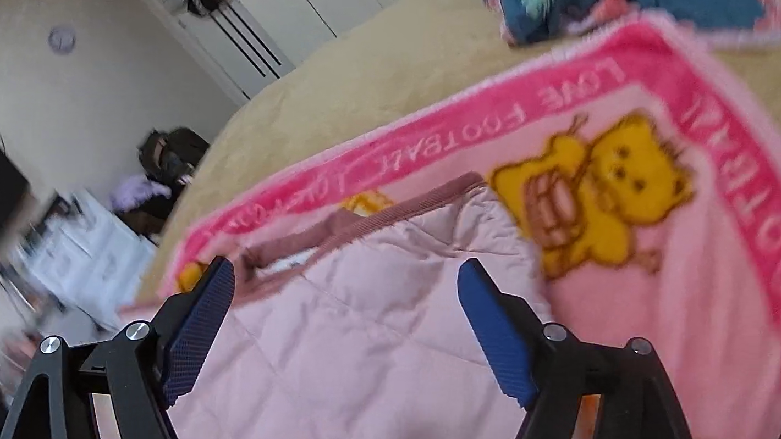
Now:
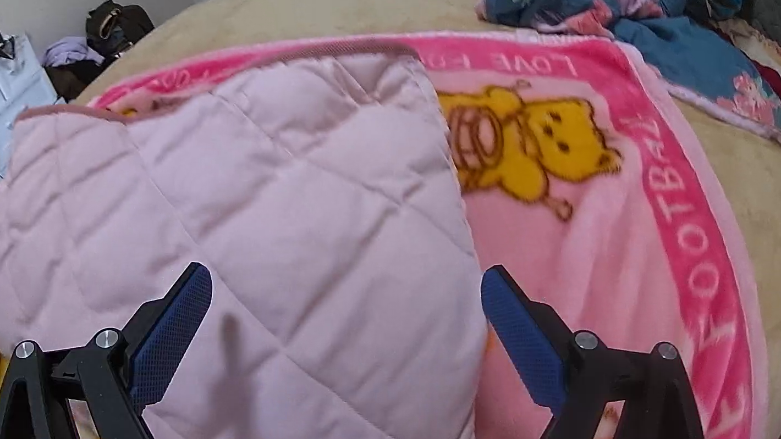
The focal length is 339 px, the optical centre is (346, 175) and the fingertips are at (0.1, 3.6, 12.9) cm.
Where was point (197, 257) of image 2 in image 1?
out of view
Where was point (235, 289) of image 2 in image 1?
out of view
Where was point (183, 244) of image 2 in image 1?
out of view
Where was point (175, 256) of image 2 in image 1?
out of view
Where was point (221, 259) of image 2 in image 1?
out of view
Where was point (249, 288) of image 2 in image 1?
out of view
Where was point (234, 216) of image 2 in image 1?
[369, 407]
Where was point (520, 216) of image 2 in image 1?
[613, 284]
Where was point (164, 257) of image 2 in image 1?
out of view
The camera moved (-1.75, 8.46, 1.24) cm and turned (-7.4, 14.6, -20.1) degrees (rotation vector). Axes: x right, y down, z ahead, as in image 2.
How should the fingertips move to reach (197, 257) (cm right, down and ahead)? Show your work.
Match in image 1: out of view, so can't triangulate
Estimated depth ≈ 14.8 cm
Right of the camera ≈ -7.2 cm
Down from the camera ≈ 4.0 cm
Offset = (right, down, depth) - fingertips = (-7.2, 4.0, 14.8) - (0.1, 3.6, 12.9) = (-7.3, 0.4, 1.9) cm
Would closing now pinch that exact spot? no
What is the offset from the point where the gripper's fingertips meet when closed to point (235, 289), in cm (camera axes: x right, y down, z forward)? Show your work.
Match in image 1: out of view, so can't triangulate
Estimated depth ≈ 13.5 cm
Right of the camera ≈ -4.8 cm
Down from the camera ≈ 5.0 cm
Offset = (right, down, depth) - fingertips = (-4.8, 5.0, 13.5) - (0.1, 3.6, 12.9) = (-4.9, 1.4, 0.6) cm
Would closing now pinch that exact spot? maybe
